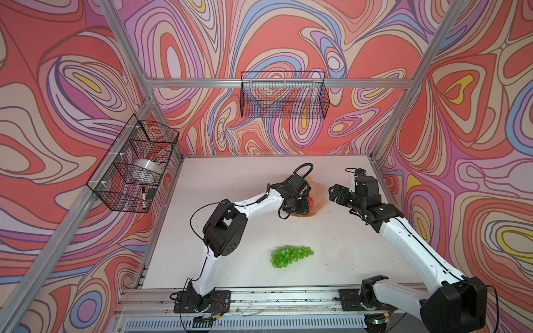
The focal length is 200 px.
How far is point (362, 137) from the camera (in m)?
1.196
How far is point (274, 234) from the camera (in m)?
0.920
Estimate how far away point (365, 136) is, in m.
1.186
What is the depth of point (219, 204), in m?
0.549
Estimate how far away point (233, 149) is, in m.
1.242
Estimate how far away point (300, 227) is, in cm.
94.3
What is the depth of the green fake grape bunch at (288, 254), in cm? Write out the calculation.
True size ≈ 15.7 cm
Endpoints: (271, 262), (306, 246)
Size in pixels = √((306 - 271)² + (262 - 246)²) = 38 px
Depth = focal length · true size / size in pixels = 200 · 15.7 / 38 = 82.6 cm
